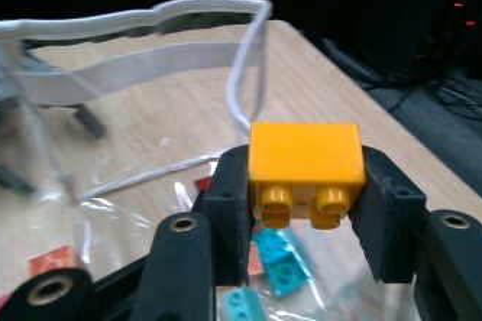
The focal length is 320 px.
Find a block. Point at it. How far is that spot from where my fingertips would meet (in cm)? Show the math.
Where the fingertips would meet: at (299, 171), depth ≈ 11.2 cm
Block: at (306, 165), depth ≈ 8.3 cm
Forward = object depth - fingertip depth = 8.3 - 11.2 = -2.9 cm
Right of the fingertips ≈ -0.1 cm
Down from the fingertips ≈ -0.4 cm
Total distance = √(forward² + right² + down²) = √((-2.9)² + (-0.1)² + (-0.4)²) = 2.9 cm
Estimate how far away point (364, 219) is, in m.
0.09
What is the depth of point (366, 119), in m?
0.49
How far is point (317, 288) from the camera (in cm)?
30.4
